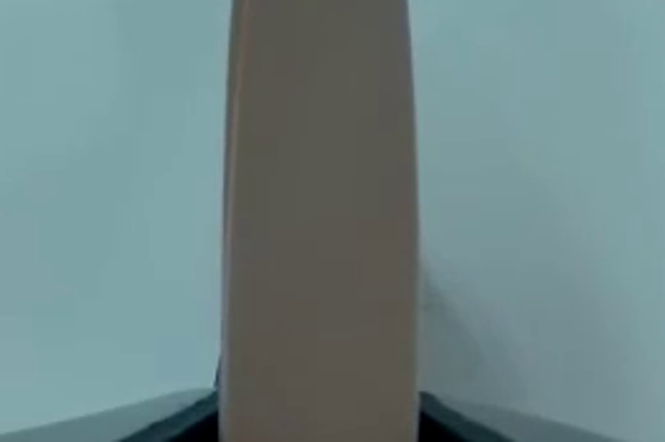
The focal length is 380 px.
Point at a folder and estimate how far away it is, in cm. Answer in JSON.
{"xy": [321, 308], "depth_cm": 7.3}
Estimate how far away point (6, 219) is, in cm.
31.3
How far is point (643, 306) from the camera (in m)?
0.291
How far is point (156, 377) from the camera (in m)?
0.297
